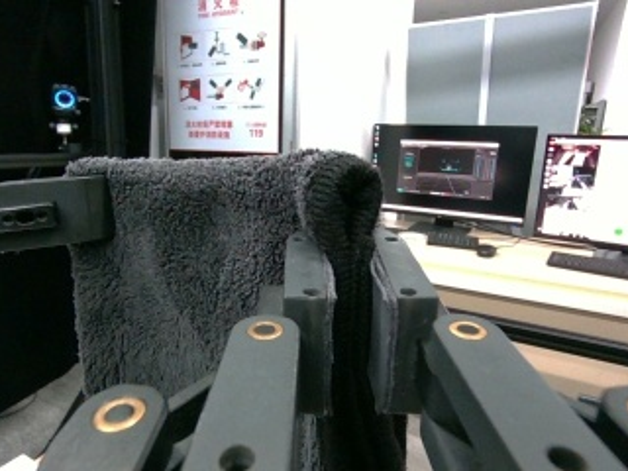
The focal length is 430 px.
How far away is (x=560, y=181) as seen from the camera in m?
1.462

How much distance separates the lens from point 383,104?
190.3 cm

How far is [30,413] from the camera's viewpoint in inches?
65.46

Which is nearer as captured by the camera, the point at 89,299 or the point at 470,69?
the point at 89,299

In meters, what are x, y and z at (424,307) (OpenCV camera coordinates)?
(0.020, 0.013, 0.078)

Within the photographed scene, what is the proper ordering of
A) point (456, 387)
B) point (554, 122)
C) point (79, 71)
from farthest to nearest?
point (554, 122) → point (79, 71) → point (456, 387)

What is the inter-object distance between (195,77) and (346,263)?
167.5cm

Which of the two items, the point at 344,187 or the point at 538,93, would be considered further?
the point at 538,93

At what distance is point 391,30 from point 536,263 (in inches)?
46.21

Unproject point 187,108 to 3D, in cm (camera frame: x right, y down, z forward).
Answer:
(-49.2, -49.2, 164.1)

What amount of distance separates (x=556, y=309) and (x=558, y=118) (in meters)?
0.846

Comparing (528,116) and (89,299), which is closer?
(89,299)

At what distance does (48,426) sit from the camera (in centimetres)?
160.2

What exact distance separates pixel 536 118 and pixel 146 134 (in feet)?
4.883

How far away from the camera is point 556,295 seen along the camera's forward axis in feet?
3.897

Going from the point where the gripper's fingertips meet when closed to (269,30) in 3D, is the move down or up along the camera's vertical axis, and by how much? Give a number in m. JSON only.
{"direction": "up", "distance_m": 0.692}

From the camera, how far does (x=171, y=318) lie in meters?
0.157

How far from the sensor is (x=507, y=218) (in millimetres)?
1599

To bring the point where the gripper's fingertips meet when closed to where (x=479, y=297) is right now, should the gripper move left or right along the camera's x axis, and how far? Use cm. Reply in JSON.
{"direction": "right", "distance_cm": 48.8}

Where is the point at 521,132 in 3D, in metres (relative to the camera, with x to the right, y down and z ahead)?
(0.736, -0.368, 1.527)

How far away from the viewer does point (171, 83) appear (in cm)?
165.1

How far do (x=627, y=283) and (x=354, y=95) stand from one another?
1.094 meters

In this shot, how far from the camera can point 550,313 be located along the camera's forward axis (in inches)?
47.27

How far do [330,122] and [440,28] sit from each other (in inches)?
28.16

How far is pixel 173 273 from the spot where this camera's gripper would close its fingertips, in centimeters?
7.1

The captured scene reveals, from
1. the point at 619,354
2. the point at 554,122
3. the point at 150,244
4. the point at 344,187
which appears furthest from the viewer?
the point at 554,122

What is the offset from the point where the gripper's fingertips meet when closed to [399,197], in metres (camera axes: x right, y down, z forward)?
(0.348, -0.167, 1.679)
